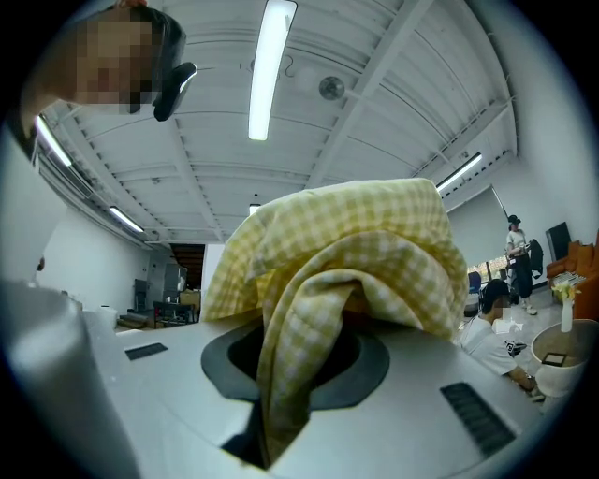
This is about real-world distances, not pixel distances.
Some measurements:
Distance, point (178, 214) to point (389, 176)? -> That's roughly 4.60 m.
Give the depth of point (172, 177) relative to the camera. -> The depth is 1.76 m.
Range to point (178, 214)? -> Approximately 2.73 m.
Give me the range from the camera to point (279, 176). -> Around 2.15 m.
Is point (277, 157) more in the foreground than point (389, 176)? Reply YES or NO. -> YES.
